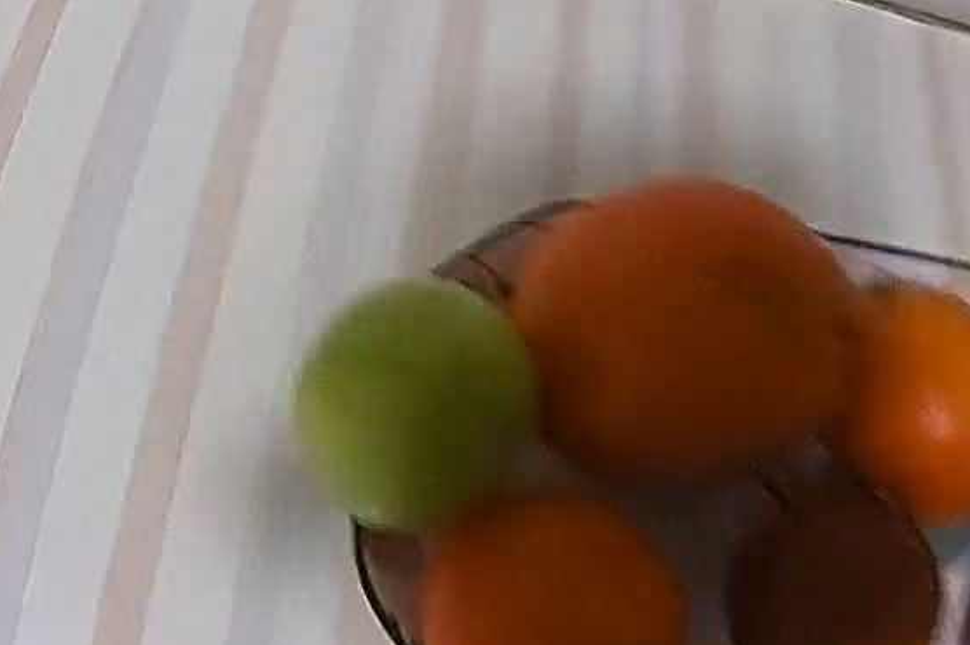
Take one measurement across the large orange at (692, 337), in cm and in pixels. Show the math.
Real size ~ 6.9 cm
Opposite edges: (647, 184), (734, 476)
Size in pixels = sqrt((734 - 647)**2 + (476 - 184)**2) = 305 px
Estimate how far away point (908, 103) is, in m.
0.334
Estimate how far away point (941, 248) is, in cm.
31.5
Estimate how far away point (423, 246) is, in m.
0.310
